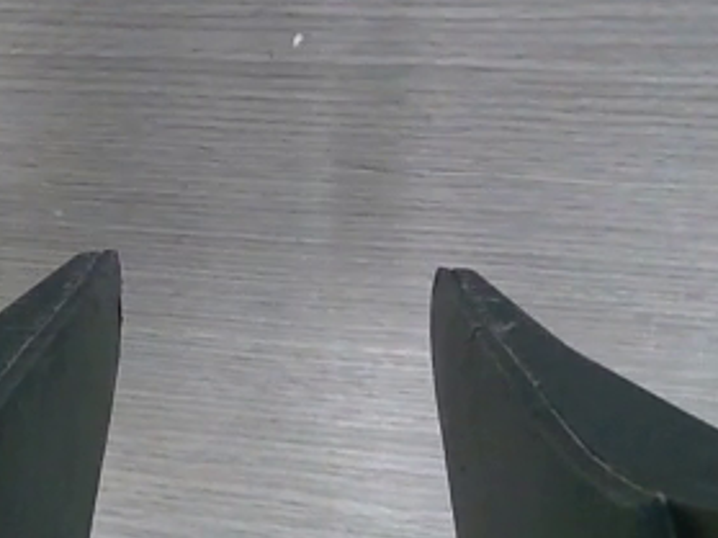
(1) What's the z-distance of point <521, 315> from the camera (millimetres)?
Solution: 123 mm
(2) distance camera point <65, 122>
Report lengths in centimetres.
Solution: 30.3 cm
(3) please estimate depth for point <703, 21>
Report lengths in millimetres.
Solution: 278 mm
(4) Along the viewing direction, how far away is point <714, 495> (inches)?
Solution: 2.8 in
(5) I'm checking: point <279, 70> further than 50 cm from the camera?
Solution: no
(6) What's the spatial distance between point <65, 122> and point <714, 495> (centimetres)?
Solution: 26.7 cm
